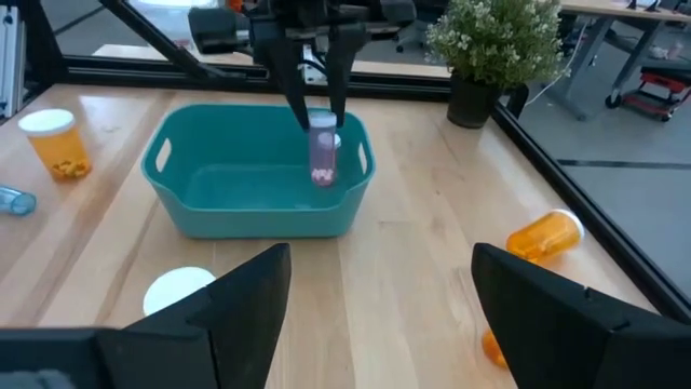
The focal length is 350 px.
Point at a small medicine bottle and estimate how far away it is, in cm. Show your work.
Pixel: (49, 124)
Opposite edges: (42, 110), (67, 178)
Size in pixels = sqrt((67 - 42)^2 + (178 - 110)^2) = 72 px
Physical size: about 7.3 cm
Depth = focal length * physical size / size in pixels = 350 * 7.3 / 72 = 35.5 cm
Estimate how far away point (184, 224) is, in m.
0.318
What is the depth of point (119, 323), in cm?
26.7
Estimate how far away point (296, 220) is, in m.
0.322
